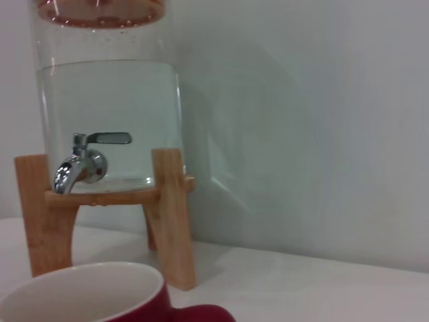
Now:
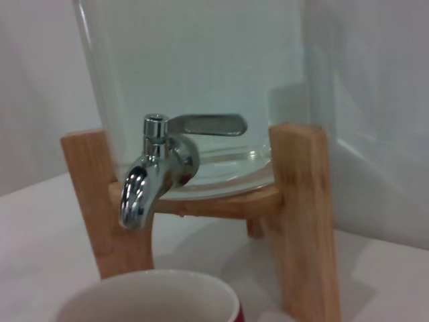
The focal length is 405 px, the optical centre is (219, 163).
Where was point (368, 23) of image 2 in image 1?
[225, 102]
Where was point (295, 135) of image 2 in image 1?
[164, 151]
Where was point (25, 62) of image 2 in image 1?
out of view
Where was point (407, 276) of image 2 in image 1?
[249, 263]
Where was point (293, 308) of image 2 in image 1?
[166, 274]
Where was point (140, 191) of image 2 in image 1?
[65, 176]
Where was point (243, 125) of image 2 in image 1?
[129, 138]
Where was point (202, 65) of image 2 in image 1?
[112, 110]
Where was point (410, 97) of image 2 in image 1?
[251, 147]
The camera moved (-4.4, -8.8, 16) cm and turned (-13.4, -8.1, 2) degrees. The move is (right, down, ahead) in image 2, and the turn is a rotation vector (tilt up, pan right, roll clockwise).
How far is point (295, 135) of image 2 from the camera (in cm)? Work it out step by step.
In image 1: (164, 151)
Lens distortion: small
With the camera's turn undone = (164, 151) rotated by (13.4, 8.1, -2) degrees = (219, 55)
Parallax in y = 55 - 135 = -80 px
Pixels from centre = 55 - 163 = -108 px
Depth = (focal length × move down - pixels from centre × move ahead) / parallax = (405 × (-8.8) - (-108) × 16) / (-80) = (-3564 - (-1728)) / (-80) = -1836 / (-80) = 22.9 cm
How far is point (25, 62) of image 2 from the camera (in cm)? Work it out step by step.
In image 1: out of view, so can't triangulate
Depth by eye ≈ 72.3 cm
